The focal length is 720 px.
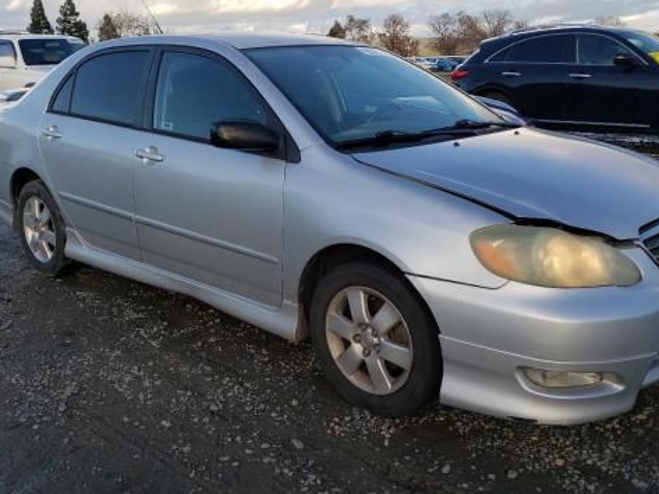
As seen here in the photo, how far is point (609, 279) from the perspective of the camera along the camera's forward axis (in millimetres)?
2565

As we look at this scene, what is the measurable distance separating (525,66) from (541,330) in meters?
7.72

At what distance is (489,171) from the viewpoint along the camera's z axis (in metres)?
3.00

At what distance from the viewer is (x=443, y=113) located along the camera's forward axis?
3.82 meters

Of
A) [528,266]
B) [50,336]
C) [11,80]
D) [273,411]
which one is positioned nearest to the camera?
[528,266]

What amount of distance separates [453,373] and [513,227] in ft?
1.97

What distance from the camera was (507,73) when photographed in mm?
9573

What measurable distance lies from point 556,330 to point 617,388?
365mm

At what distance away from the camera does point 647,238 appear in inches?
107

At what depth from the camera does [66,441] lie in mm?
2932

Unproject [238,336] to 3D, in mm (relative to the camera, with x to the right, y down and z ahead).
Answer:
(-490, 482, 3894)

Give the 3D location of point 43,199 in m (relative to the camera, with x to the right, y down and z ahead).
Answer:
(-1.88, -0.31, 4.71)

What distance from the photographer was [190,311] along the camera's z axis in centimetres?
426

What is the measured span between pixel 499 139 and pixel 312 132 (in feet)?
3.19

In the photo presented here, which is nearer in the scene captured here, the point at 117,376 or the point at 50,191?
the point at 117,376

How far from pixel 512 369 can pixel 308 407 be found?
97 cm

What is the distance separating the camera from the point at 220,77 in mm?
3624

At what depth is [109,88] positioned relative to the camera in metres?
4.24

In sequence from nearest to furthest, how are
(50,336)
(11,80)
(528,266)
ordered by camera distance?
(528,266) < (50,336) < (11,80)

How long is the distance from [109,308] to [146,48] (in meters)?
1.56

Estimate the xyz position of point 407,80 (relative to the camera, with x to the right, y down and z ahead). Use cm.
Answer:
(45, -95, 409)

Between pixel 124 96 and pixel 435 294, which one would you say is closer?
pixel 435 294
